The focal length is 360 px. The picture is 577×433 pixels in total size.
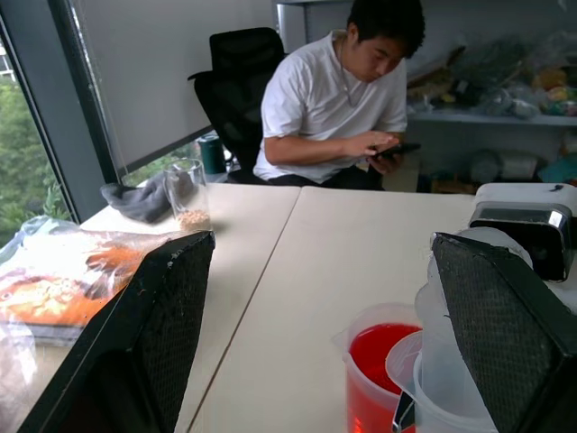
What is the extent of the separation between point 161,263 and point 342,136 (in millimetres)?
1117

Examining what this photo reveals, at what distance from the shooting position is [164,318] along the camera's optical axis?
6.7 centimetres

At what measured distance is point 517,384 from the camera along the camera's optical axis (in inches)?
2.56

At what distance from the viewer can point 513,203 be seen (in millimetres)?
170

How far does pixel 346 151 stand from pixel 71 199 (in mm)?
839

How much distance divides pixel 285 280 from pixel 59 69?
887mm

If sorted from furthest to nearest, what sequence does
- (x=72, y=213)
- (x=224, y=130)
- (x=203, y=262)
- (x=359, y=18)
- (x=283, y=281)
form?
(x=224, y=130) > (x=72, y=213) > (x=359, y=18) > (x=283, y=281) > (x=203, y=262)

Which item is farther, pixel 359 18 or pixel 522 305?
pixel 359 18

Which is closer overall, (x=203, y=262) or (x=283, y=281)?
(x=203, y=262)

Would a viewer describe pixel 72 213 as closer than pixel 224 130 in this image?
Yes

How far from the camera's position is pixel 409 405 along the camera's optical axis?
0.13 metres

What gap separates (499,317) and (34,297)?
0.47 metres

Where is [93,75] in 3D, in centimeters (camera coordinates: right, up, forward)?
(-52.9, 38.4, 94.1)

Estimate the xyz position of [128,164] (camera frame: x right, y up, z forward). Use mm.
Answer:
(-490, 162, 1070)

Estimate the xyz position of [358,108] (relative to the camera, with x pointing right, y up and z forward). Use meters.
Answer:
(0.218, 0.348, 1.128)

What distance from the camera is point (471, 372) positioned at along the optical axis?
0.269 ft

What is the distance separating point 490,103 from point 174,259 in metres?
1.58

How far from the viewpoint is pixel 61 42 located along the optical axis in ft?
2.93

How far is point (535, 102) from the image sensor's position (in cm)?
135.6

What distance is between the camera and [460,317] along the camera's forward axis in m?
0.09

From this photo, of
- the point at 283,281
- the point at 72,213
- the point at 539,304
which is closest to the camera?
the point at 539,304

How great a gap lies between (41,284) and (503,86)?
5.410 ft

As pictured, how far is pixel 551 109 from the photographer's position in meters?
1.35
